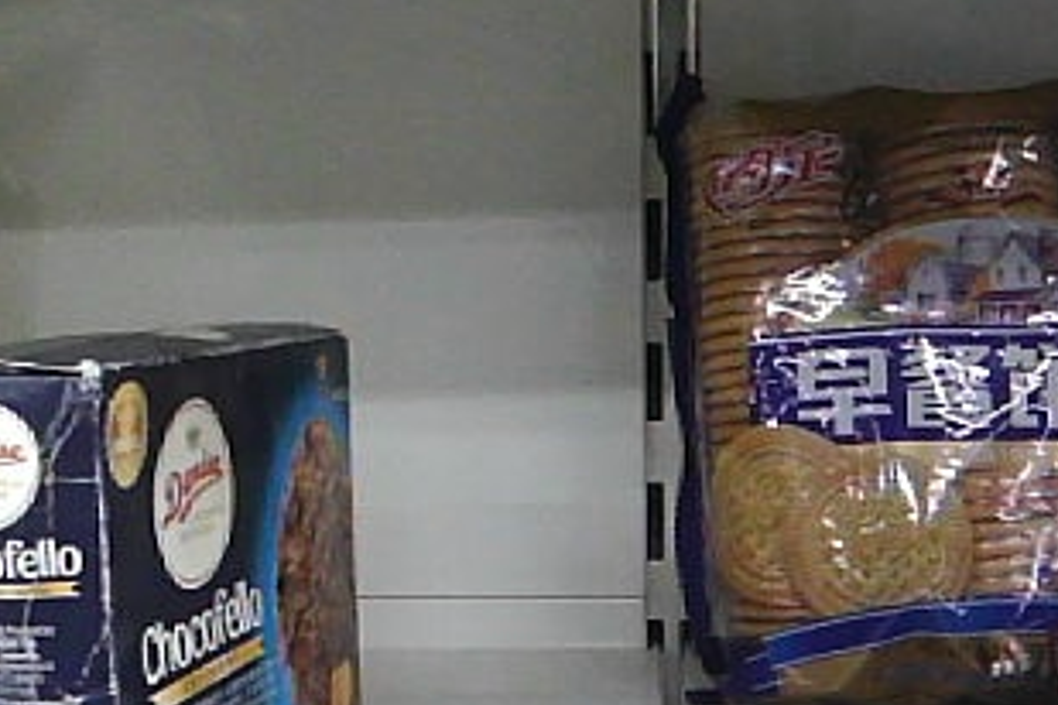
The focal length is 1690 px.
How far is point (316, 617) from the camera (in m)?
0.417
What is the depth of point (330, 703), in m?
0.431
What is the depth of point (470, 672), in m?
0.573
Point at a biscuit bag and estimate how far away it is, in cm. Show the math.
Pixel: (991, 412)
Edge pixels: (958, 93), (1005, 701)
Size in the image = sqrt((1005 - 958)^2 + (701 - 93)^2) = 610 px
Physical size: about 18.0 cm
Depth = focal length * physical size / size in the image = 1690 * 18.0 / 610 = 49.9 cm
